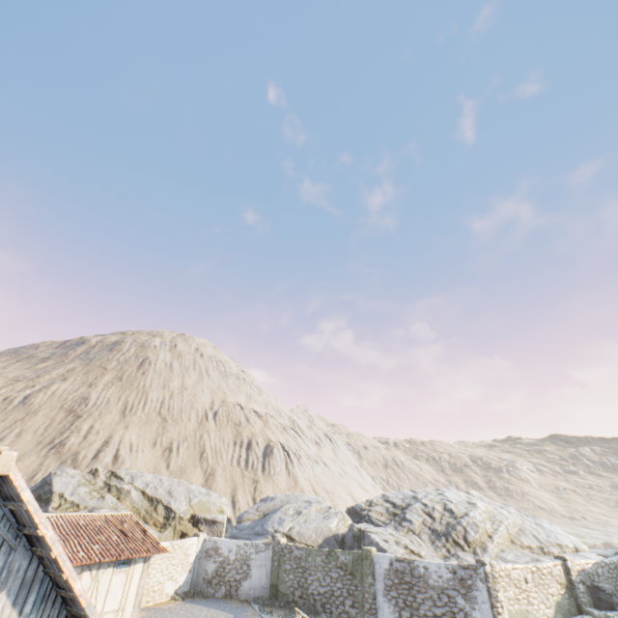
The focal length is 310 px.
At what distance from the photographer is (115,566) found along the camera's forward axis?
47.0 feet

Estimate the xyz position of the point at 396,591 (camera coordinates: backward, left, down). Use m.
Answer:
(-16.16, -4.57, 14.77)

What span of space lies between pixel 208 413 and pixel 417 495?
4444cm

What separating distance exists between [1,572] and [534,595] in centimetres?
2160

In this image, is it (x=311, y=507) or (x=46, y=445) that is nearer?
(x=311, y=507)

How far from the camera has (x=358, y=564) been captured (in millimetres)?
17531

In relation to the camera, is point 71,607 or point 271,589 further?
point 271,589

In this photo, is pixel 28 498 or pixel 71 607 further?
pixel 71 607

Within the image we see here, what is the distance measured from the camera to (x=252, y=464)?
4891 centimetres

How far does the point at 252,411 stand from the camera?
67.9 m

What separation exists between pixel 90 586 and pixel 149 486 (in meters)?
12.9

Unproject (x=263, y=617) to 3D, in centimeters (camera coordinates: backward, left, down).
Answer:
(-1656, 246, 1654)

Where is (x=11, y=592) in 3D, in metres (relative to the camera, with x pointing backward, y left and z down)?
(-5.15, 4.97, 4.73)

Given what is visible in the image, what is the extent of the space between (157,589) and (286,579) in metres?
7.70

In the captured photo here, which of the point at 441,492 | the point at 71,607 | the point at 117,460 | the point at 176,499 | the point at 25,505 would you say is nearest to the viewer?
the point at 25,505

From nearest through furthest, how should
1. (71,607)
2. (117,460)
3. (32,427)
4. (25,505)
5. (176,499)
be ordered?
(25,505), (71,607), (176,499), (117,460), (32,427)

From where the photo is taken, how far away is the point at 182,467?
44.9 metres

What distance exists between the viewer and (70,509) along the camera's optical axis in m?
21.6

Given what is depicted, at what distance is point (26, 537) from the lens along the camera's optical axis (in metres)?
5.43

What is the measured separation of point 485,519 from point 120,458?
43436 millimetres

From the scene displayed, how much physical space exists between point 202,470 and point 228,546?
89.7 ft

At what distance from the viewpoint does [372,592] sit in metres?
16.5

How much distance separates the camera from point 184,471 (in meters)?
44.3
